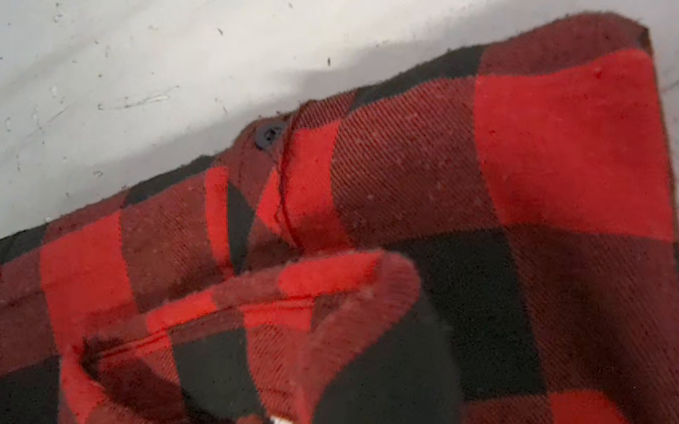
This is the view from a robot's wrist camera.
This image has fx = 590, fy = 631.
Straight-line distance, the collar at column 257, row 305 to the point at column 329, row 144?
4.5 cm

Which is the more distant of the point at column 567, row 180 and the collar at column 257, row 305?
The collar at column 257, row 305

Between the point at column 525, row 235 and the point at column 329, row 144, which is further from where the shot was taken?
The point at column 329, row 144

